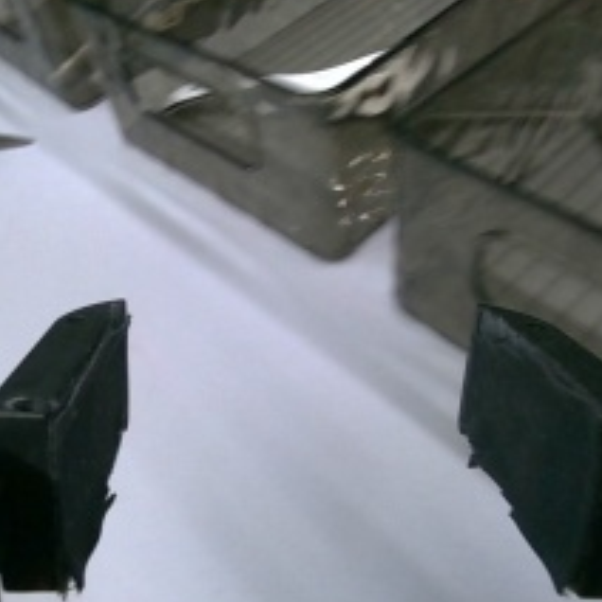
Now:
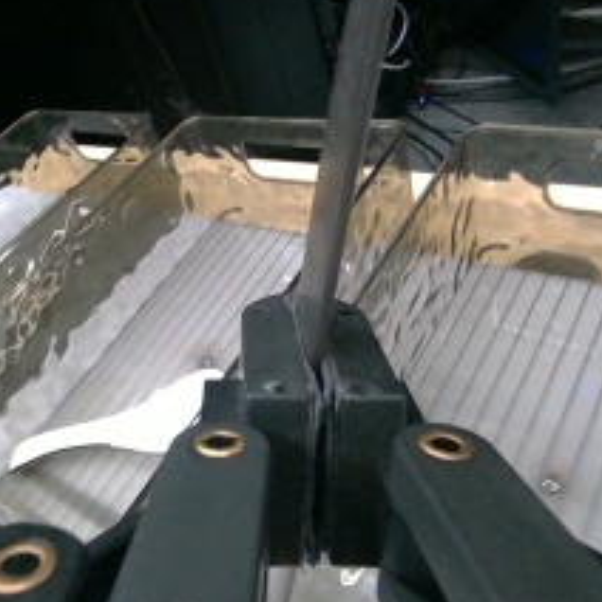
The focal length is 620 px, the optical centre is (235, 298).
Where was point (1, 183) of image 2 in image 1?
out of view
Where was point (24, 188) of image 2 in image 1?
out of view
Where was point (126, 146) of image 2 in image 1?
out of view
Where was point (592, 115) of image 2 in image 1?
out of view
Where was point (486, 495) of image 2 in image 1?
on the gripper
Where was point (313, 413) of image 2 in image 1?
on the gripper
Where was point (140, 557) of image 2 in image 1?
on the gripper
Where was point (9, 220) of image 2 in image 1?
out of view
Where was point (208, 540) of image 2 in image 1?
on the gripper
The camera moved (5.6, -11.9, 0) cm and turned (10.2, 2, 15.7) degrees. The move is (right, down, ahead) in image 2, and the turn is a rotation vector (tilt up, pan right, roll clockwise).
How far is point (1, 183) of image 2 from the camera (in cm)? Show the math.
Match in image 1: out of view, so can't triangulate
Depth by eye ~ 51.1 cm
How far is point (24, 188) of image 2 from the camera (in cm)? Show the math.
Match in image 1: out of view, so can't triangulate
Depth by eye ~ 52.7 cm
